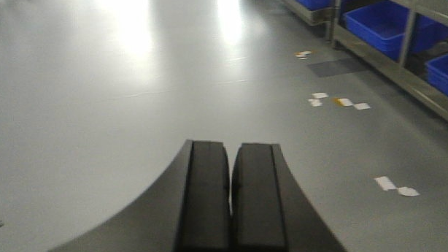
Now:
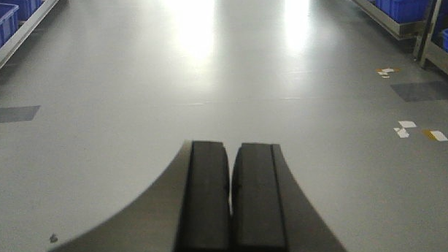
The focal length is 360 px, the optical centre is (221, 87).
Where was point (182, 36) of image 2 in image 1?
[116, 36]
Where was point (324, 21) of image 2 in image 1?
[250, 14]
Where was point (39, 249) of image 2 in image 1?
out of view
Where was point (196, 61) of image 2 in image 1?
[132, 58]
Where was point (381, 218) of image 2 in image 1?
[300, 171]
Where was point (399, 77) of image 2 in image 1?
[315, 57]
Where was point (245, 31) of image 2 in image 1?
[178, 27]
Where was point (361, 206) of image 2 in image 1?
hidden
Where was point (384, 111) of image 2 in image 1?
[302, 86]
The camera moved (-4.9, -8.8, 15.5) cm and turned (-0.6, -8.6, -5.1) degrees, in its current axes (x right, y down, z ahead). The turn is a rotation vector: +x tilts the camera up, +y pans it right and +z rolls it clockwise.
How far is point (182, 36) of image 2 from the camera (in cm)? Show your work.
Same point in image 1: (116, 36)
Lens distortion: small
Corrected for the turn = (116, 36) rotated by (0.6, 8.6, 5.1) degrees = (177, 27)
Parallax in y = 27 − 36 = -9 px, too small to triangulate
Depth ≈ 262.0 cm
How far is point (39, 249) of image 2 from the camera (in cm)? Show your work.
Same point in image 1: out of view, so can't triangulate
Depth ≈ 117.7 cm
